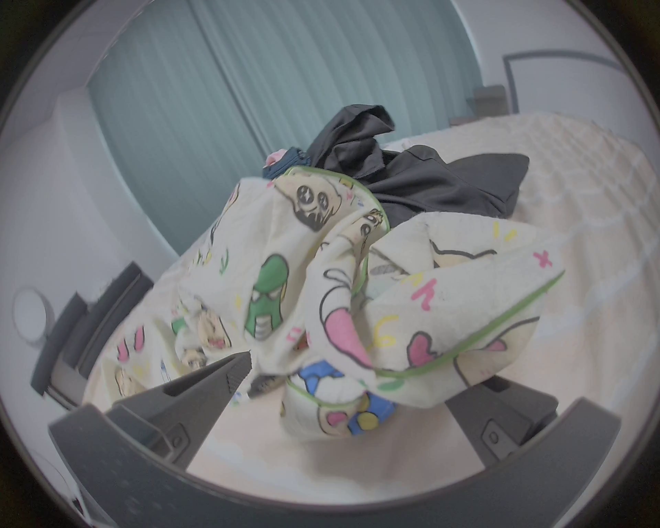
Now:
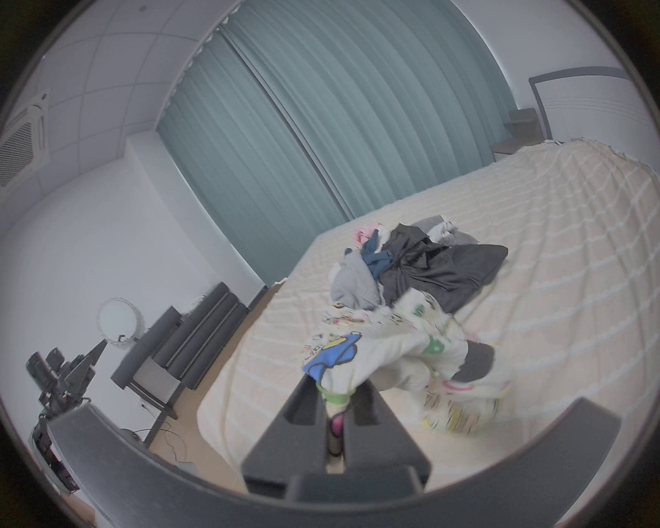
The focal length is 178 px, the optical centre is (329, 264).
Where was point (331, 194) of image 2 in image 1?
[261, 151]
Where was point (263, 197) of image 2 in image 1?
[183, 154]
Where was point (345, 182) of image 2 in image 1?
[279, 137]
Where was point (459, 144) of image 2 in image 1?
[416, 110]
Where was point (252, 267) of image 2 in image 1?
[170, 244]
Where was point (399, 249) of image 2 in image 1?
[323, 143]
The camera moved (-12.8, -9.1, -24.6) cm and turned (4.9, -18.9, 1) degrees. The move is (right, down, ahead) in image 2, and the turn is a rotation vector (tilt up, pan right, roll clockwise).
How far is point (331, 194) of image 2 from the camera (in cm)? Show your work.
Match in image 1: (261, 151)
Lens distortion: too large to triangulate
Estimated depth ≈ 153.2 cm
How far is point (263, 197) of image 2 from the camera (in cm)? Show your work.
Match in image 1: (183, 154)
Lens distortion: too large to triangulate
Estimated depth ≈ 173.0 cm
